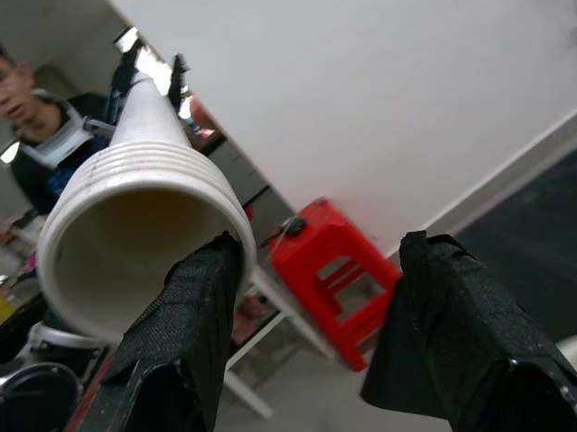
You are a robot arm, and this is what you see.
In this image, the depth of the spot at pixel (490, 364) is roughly 6.3 centimetres.
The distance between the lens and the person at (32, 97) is 96.2 centimetres.
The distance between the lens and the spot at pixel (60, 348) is 34.4 centimetres.
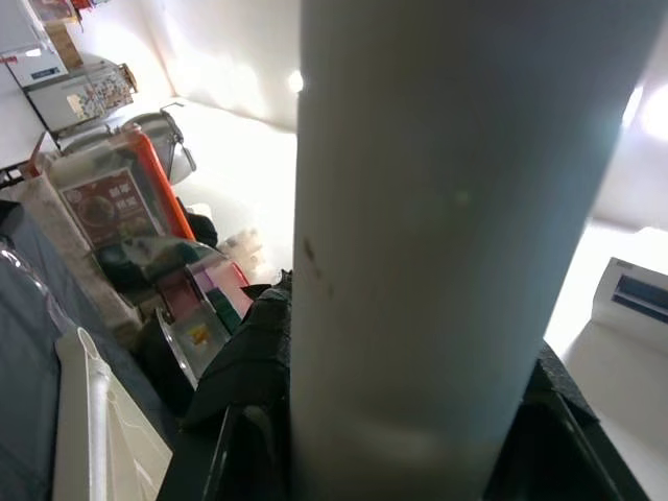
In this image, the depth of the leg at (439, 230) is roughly 5.4 centimetres.
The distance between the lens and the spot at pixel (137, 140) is 125.8 centimetres.
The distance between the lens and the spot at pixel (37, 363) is 51.8 centimetres.
